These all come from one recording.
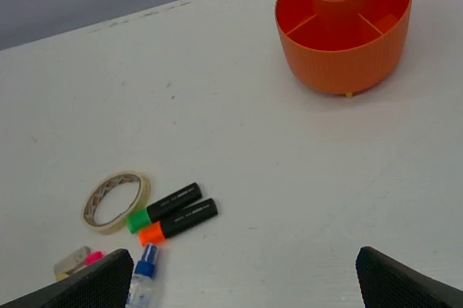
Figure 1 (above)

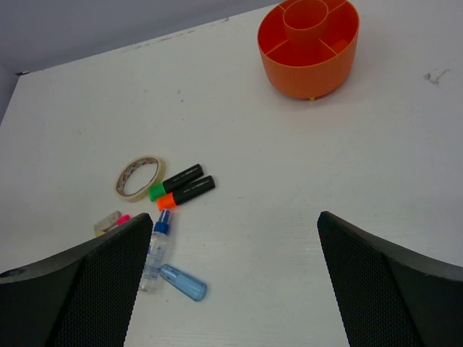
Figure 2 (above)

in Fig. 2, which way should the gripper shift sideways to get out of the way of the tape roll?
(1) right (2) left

(1) right

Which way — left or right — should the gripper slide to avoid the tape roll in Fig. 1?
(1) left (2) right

(2) right

